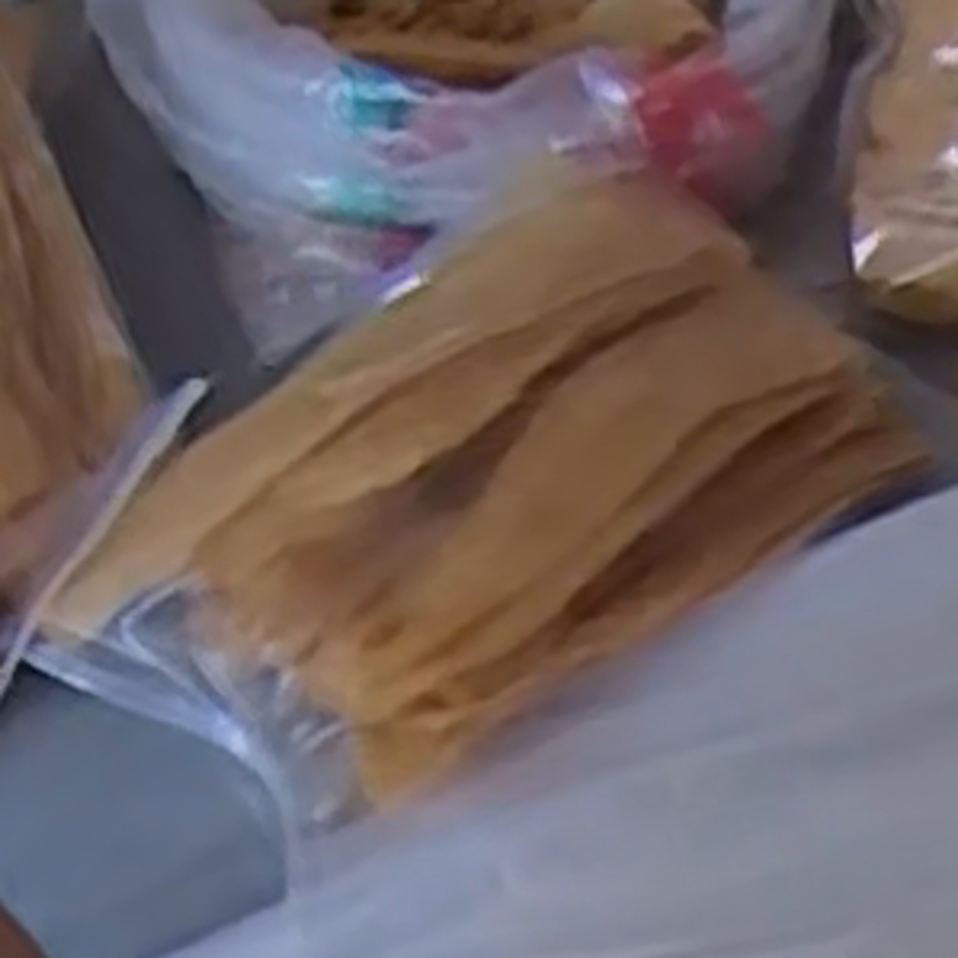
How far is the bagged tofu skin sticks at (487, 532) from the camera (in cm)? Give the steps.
Endpoints: (53, 636), (712, 212)
Real size ≈ 38.7 cm
Apparent size = √((712 − 53)² + (636 − 212)²) = 784 px
Focal length ≈ 2150 px
Depth = focal length × real size ÷ apparent size = 2150 × 38.7 ÷ 784 = 106.1 cm
